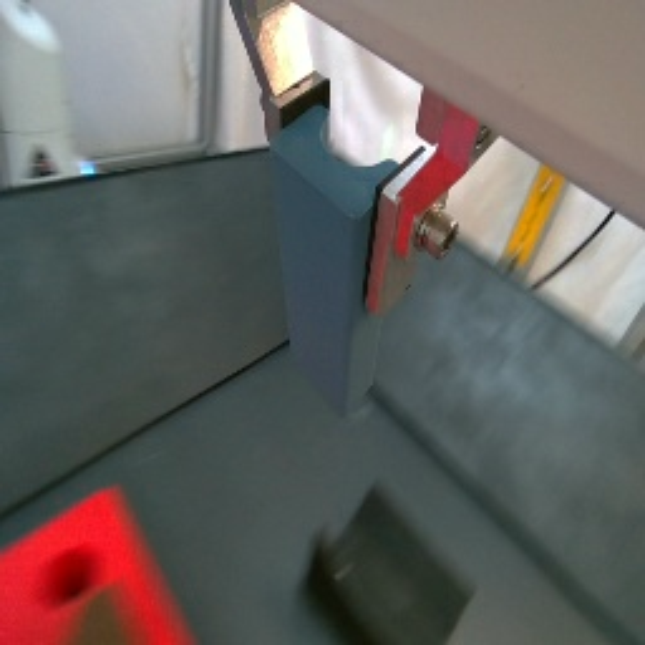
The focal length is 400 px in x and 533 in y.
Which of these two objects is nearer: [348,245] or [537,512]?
[348,245]

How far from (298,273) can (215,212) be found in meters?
0.391

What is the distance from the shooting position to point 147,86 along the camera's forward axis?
908 mm

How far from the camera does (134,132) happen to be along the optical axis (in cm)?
92.6

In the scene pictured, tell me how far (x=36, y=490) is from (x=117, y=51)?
2.425 ft

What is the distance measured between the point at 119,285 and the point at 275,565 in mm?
276

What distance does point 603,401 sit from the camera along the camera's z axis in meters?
0.458

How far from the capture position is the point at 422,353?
0.540 metres

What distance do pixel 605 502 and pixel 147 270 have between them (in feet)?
1.806

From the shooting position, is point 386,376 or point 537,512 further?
point 386,376

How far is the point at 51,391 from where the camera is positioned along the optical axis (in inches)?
14.97

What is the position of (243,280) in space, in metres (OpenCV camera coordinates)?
(-0.097, -0.045, 0.533)

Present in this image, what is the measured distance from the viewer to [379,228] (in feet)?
0.381

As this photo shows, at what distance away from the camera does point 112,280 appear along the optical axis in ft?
1.395

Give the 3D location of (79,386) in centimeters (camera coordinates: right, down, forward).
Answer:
(-23.8, 4.7, 39.6)

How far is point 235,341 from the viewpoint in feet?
1.701

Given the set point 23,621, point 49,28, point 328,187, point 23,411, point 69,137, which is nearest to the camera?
point 328,187

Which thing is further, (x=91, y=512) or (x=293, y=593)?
(x=293, y=593)

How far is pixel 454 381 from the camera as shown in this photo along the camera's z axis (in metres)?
0.517

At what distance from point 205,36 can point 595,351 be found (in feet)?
2.995

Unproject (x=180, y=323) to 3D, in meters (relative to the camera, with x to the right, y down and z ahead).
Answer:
(-0.161, -0.001, 0.471)

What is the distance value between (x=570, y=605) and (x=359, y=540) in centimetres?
23.6

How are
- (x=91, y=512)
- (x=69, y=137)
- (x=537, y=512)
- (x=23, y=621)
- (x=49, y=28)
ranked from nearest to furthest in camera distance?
(x=23, y=621) → (x=91, y=512) → (x=537, y=512) → (x=49, y=28) → (x=69, y=137)
